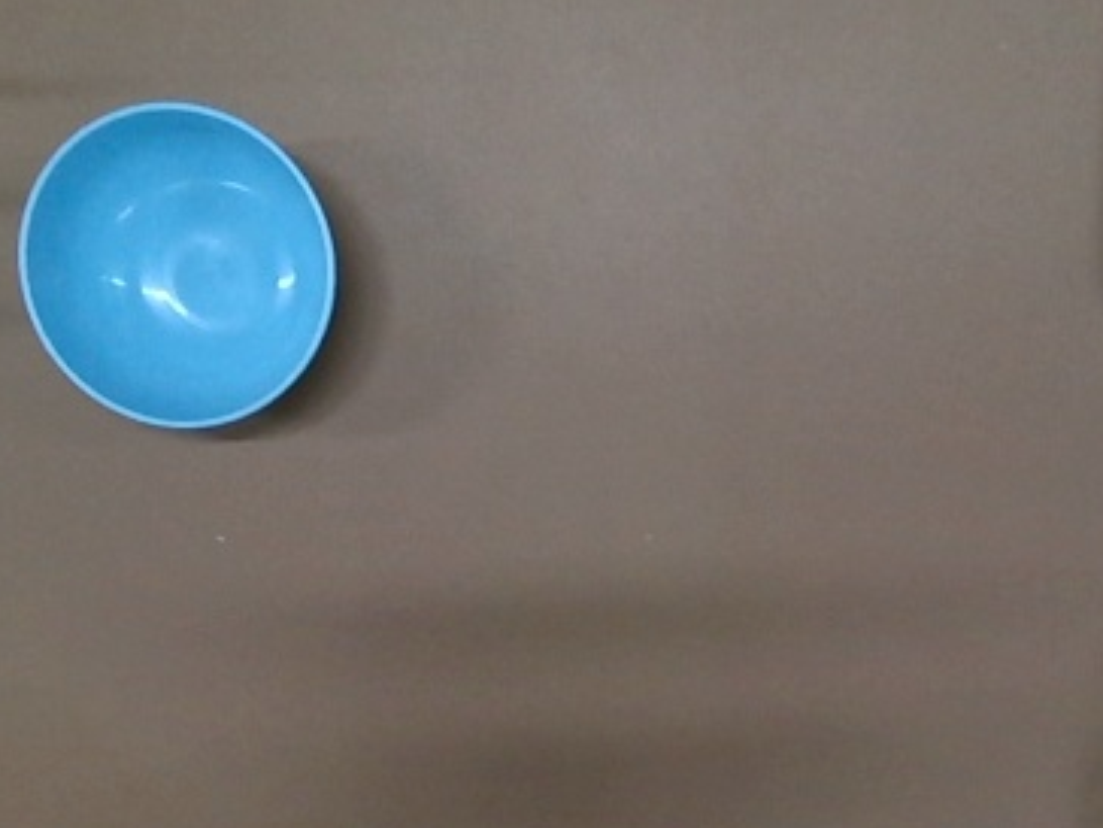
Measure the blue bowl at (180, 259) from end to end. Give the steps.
True span: about 13.6 cm
Endpoints: (177, 104), (177, 426)
Span in pixels = 426 - 104 = 322 px
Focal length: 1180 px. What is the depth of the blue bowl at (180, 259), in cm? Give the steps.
Depth = focal length * true span / span in pixels = 1180 * 13.6 / 322 = 49.8 cm
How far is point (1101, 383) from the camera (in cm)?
55.1
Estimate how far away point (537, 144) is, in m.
0.538
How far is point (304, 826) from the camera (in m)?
0.593
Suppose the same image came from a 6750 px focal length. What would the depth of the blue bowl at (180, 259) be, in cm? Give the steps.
Depth = focal length * true span / span in pixels = 6750 * 13.6 / 322 = 285.1 cm
